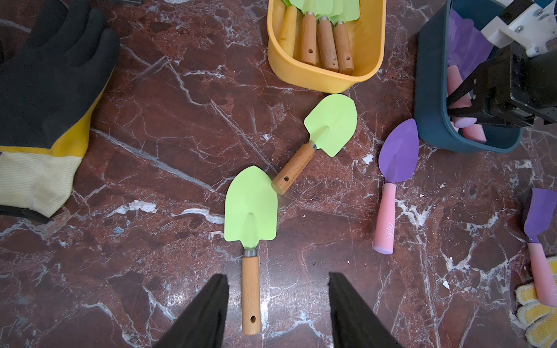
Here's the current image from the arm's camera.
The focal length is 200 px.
Do the fingers need to come up or go down in the wrist cam's view to aim at the yellow box at (301, 78)?
Answer:
Direction: up.
Is the loose purple shovel at (397, 150) within a radius of 20 centimetres around the gripper fingertips?
Answer:
No
What lateral offset do the fingertips have to make up to be aligned with the yellow box at (301, 78), in centimetres?
Answer:
3.4 centimetres to the right, more or less.
